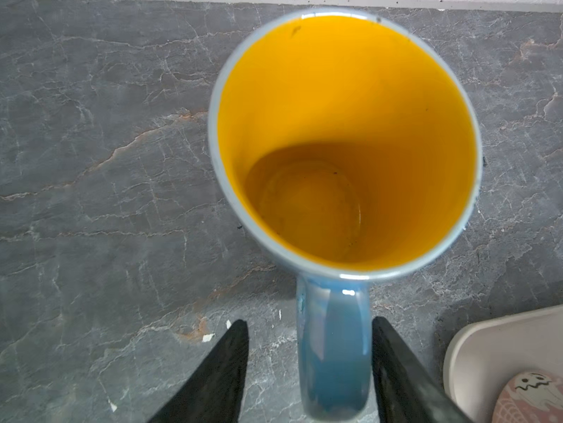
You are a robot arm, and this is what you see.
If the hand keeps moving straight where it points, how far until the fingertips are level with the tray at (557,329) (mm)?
about 54 mm
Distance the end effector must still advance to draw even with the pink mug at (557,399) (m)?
about 0.011 m
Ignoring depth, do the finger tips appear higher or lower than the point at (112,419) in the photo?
higher
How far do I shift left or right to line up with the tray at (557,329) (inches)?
right by 7.3 in
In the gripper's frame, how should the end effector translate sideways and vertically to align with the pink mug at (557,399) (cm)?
right by 14.2 cm, down by 6.8 cm
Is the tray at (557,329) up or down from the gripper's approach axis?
down
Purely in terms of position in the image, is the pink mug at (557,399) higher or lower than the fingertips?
lower
